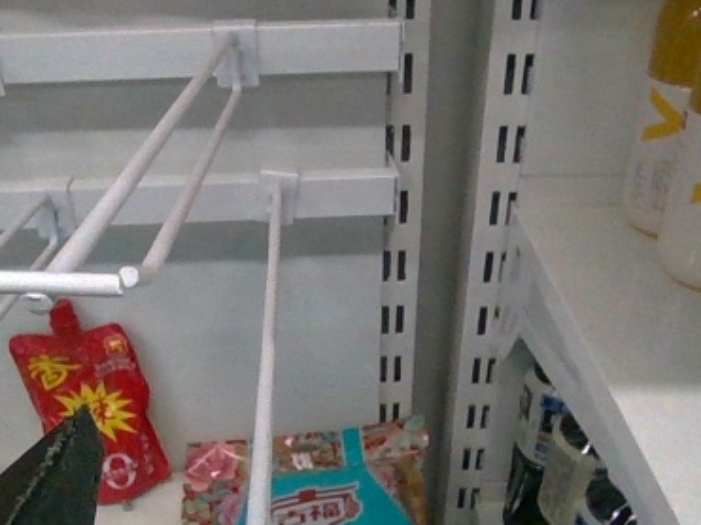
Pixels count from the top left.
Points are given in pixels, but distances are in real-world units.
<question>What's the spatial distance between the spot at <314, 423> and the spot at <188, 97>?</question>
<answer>Roughly 392mm.</answer>
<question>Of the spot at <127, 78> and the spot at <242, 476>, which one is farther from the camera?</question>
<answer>Looks like the spot at <242, 476>.</answer>
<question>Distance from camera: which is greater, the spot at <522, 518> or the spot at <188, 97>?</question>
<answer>Probably the spot at <522, 518>.</answer>
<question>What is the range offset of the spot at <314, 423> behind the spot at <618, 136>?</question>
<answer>It's 111mm deeper.</answer>
